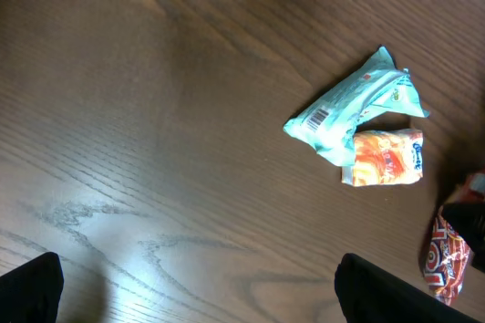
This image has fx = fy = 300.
- Which way must you shift to be aligned with the orange packet @ [389, 156]: left or right?
a: left
b: right
- b
- how far do the fingers have to go forward to get to the striped barcode @ [320, 114]
a: 20.0 centimeters
b: 28.8 centimeters
- a
- left/right distance from the fingertips to the green packet @ [376, 91]
a: right by 15.9 centimeters
b: left by 15.9 centimeters
- a
- Right or left: which way to slide the gripper toward the striped barcode @ [320, 114]?
a: left
b: right
- b
- Which way, up or down in its own camera frame, should the end effector shift to point directly at the green packet @ [376, 91]?
a: up
b: down
- a
